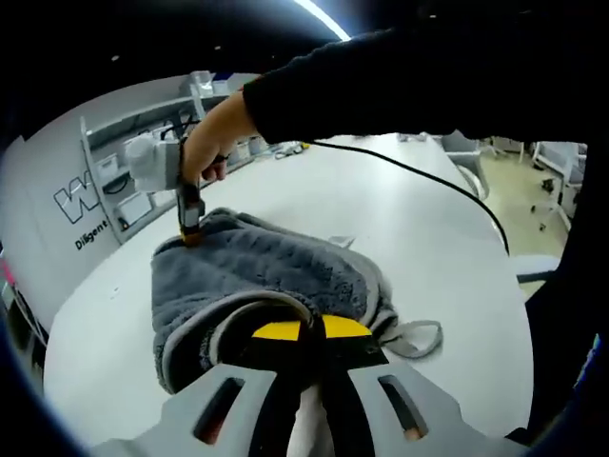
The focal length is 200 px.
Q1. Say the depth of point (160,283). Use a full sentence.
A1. The distance between the lens and point (160,283) is 0.187 m.

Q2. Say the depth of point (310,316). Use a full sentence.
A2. The distance between the lens and point (310,316) is 0.103 m.

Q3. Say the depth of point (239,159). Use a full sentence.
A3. The distance between the lens and point (239,159) is 2.861 m.

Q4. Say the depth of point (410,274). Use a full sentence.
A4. The distance between the lens and point (410,274) is 0.146 m.

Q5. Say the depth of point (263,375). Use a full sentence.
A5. The distance between the lens and point (263,375) is 0.056 m.

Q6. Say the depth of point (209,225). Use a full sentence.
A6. The distance between the lens and point (209,225) is 0.282 m.

